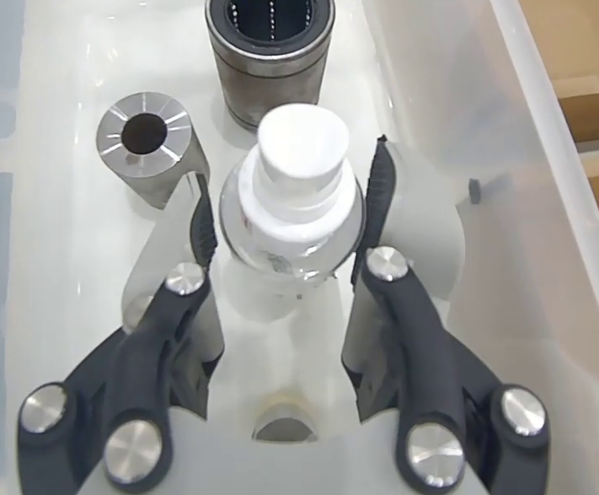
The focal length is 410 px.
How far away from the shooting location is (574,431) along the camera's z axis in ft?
0.40

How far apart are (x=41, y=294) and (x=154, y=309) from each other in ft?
0.45

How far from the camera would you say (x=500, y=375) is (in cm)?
15.8

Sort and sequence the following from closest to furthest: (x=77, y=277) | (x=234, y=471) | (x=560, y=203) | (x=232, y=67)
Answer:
(x=234, y=471) → (x=560, y=203) → (x=232, y=67) → (x=77, y=277)

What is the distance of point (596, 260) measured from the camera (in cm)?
10.6

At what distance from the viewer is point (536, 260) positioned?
12.5 cm

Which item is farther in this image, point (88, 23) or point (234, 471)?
point (88, 23)

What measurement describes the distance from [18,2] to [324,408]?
22.7 centimetres

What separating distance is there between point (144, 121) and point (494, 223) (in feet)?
0.46

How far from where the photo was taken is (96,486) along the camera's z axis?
60 mm

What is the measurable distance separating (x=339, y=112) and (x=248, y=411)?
152mm

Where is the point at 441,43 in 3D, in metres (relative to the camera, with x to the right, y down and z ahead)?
(0.058, -0.084, 0.154)

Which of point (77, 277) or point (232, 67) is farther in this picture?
point (77, 277)

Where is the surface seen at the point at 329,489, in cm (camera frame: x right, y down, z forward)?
(0.4, 3.3, 6.0)

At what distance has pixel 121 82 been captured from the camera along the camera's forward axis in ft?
0.69

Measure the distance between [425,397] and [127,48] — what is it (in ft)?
0.76

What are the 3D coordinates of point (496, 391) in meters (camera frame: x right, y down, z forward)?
(0.035, 0.025, 0.075)

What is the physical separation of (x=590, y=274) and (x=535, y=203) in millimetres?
25

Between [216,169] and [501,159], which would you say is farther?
[216,169]

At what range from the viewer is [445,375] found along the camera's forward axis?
73 millimetres

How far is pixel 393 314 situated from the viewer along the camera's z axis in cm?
8.3

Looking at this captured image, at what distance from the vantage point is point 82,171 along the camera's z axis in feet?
0.66

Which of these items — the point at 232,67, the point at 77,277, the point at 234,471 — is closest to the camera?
the point at 234,471
